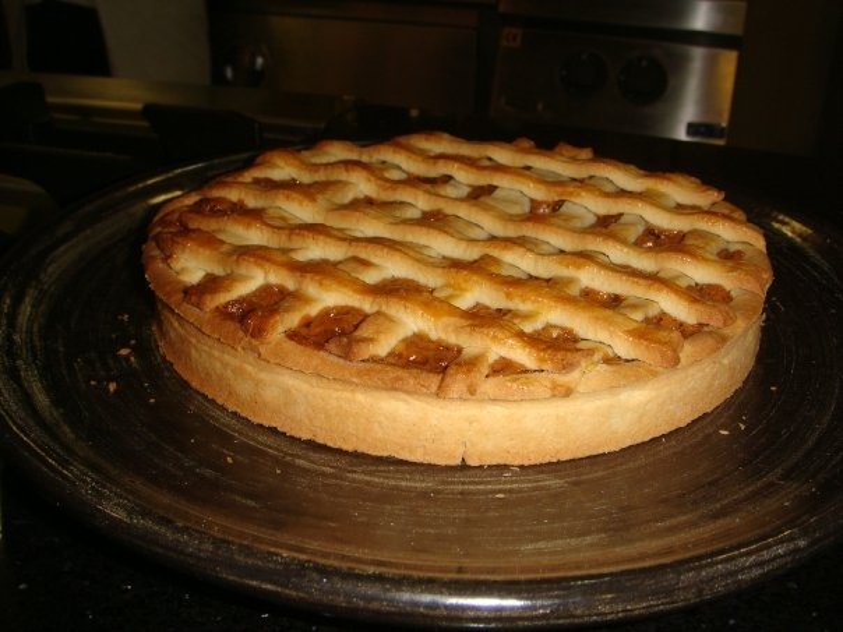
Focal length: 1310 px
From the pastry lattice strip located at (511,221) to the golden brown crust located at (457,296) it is 67 mm.
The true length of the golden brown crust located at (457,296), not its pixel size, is 237 mm.
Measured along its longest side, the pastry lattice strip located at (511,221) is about 233 mm.
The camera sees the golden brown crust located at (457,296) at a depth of 495 mm.
